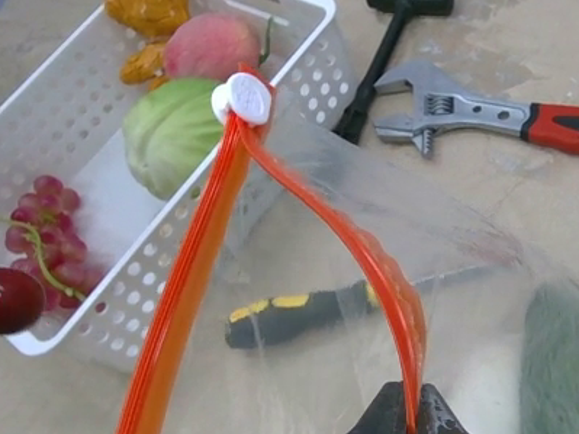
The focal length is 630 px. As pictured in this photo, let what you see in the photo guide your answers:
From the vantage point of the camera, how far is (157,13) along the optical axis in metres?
0.542

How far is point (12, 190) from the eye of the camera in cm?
55.1

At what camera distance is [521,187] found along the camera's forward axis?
0.399 metres

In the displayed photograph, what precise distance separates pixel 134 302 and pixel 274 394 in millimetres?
103

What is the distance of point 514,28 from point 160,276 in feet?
1.040

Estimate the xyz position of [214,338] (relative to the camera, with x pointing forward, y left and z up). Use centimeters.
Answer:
(44.4, 4.9, -8.3)

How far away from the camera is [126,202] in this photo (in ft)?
1.792

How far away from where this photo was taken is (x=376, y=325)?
1.291ft

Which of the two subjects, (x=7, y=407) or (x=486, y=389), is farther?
(x=7, y=407)

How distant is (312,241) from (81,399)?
19.4cm

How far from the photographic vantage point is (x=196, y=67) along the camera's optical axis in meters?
0.495

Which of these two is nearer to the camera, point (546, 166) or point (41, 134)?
point (546, 166)

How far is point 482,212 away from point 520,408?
14.8 cm

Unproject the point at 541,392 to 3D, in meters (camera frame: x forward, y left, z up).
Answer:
(0.292, -0.124, -0.087)

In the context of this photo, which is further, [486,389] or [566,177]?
[566,177]

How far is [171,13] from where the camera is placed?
54.7 centimetres

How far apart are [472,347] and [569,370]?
0.054m

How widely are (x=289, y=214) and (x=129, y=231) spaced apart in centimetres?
13.7

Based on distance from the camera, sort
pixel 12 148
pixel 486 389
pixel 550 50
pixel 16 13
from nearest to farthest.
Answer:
pixel 486 389 < pixel 550 50 < pixel 12 148 < pixel 16 13

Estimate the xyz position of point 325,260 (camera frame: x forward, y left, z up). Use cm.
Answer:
(43.9, -2.6, -3.0)

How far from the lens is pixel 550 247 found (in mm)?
370

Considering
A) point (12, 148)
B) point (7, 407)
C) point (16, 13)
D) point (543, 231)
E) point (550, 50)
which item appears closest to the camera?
point (543, 231)

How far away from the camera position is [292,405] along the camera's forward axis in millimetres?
396
